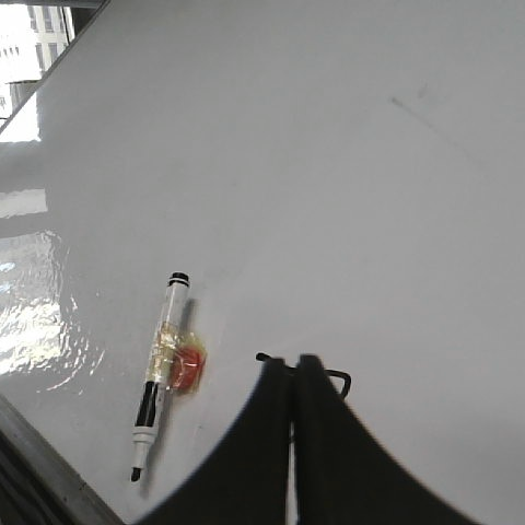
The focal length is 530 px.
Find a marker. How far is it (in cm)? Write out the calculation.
Position in the image: (168, 338)
Edge pixels: (132, 480), (184, 274)
Size in pixels = sqrt((184 - 132)**2 + (480 - 274)**2) = 212 px
Real size ~ 13.8 cm
Distance from the camera = focal length * real size / size in pixels = 530 * 13.8 / 212 = 34.5 cm
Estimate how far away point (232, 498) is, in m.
0.065
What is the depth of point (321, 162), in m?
0.411
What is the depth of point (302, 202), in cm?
39.8
